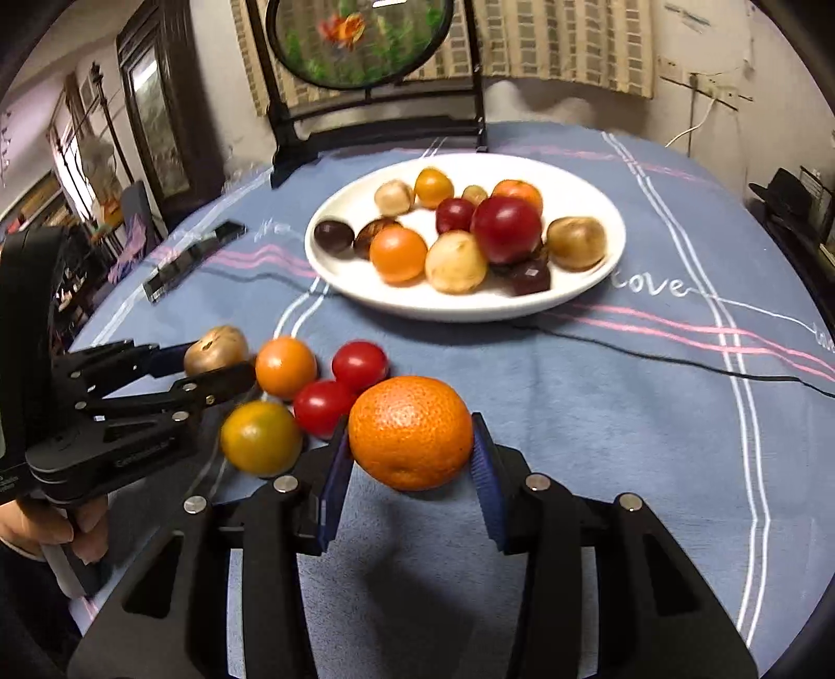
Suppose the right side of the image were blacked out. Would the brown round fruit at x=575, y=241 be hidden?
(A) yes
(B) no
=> A
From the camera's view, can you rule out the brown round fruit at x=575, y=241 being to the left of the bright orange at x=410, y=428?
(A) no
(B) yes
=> B
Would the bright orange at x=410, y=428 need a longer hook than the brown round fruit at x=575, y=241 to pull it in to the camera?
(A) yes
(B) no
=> B
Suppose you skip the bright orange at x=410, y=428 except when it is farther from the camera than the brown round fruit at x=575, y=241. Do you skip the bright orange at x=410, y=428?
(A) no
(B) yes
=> B
